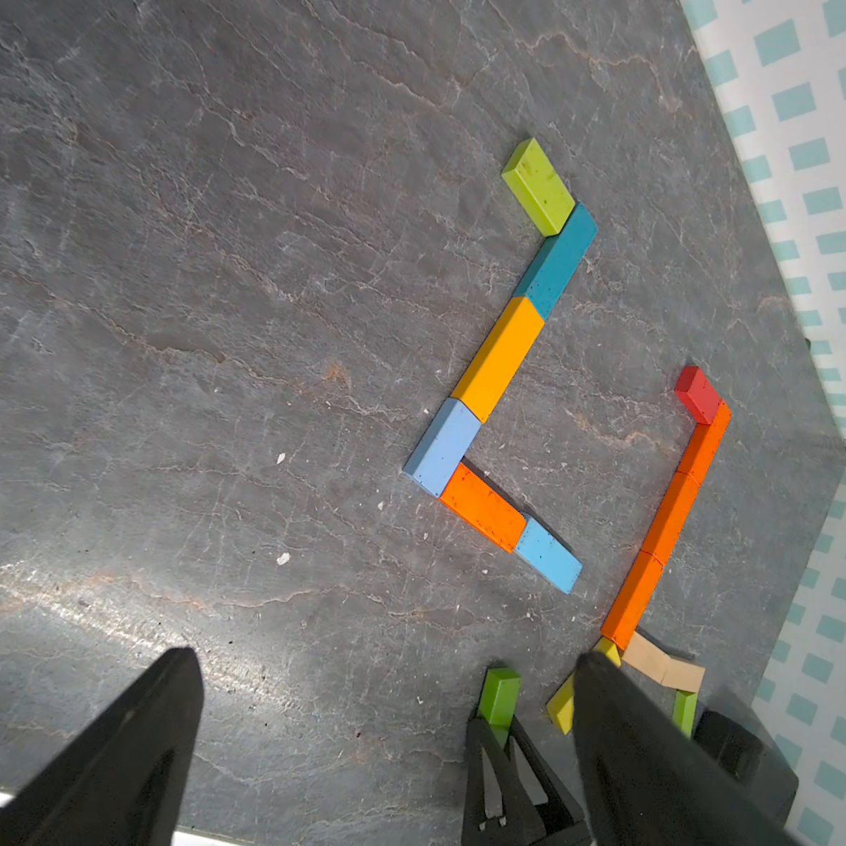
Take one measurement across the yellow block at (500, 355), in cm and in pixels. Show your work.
True size ≈ 8.9 cm
Opposite edges: (468, 408), (532, 305)
Size in pixels = √((532 - 468)² + (408 - 305)²) = 121 px
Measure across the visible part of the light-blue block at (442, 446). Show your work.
True size ≈ 6.1 cm
Opposite edges: (420, 485), (466, 407)
Size in pixels = √((466 - 420)² + (485 - 407)²) = 91 px
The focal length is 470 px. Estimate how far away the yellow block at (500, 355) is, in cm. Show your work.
Depth = focal length × true size / size in pixels = 470 × 8.9 / 121 = 34.6 cm
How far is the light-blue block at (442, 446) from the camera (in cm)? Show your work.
Depth = focal length × true size / size in pixels = 470 × 6.1 / 91 = 31.5 cm
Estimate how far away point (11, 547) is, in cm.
22.3
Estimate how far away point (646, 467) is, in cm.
47.8
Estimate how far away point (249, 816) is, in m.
0.301
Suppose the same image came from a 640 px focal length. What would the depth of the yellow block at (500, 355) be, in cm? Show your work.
Depth = focal length × true size / size in pixels = 640 × 8.9 / 121 = 47.1 cm
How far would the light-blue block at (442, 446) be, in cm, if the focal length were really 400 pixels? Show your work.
Depth = focal length × true size / size in pixels = 400 × 6.1 / 91 = 26.8 cm
